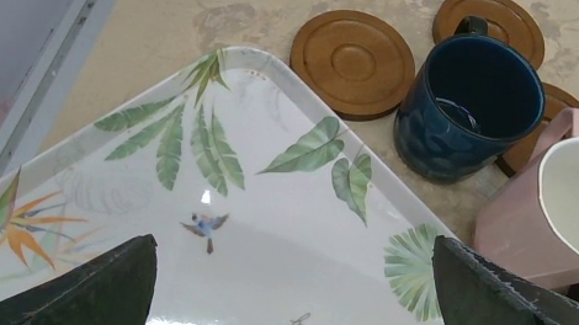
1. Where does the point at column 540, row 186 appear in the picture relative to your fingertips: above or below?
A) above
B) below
A)
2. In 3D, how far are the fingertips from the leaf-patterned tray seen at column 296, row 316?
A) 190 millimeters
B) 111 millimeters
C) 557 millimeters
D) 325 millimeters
A)
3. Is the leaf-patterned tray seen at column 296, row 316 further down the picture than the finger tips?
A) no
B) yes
B)
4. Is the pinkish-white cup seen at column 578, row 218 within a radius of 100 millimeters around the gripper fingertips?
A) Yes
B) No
B)
